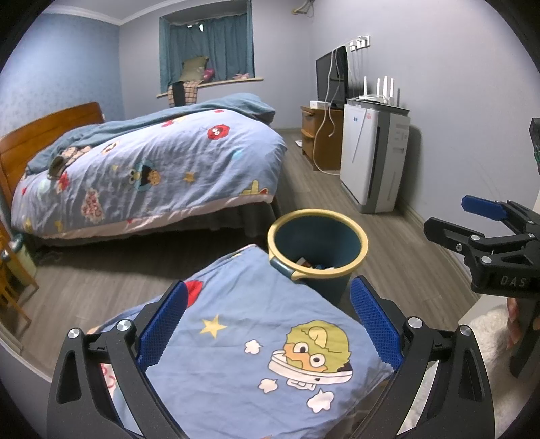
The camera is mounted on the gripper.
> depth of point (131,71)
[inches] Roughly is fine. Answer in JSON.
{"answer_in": 82}
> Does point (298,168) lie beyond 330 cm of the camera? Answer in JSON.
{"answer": false}
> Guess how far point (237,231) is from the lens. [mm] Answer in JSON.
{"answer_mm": 980}
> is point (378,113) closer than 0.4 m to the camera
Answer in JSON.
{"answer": false}
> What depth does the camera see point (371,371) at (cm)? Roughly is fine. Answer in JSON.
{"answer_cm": 25}
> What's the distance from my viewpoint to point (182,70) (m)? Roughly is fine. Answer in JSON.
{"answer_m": 2.58}
